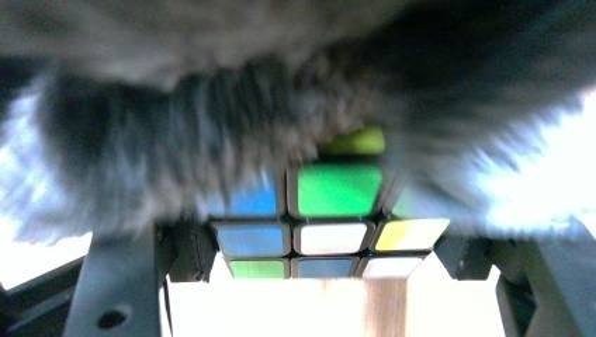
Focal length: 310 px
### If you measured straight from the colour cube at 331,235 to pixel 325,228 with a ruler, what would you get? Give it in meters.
0.004

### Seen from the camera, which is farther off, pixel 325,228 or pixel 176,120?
pixel 325,228

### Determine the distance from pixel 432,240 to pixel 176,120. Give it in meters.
0.079

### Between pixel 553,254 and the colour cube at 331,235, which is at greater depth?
colour cube at 331,235

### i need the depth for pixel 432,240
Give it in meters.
0.092

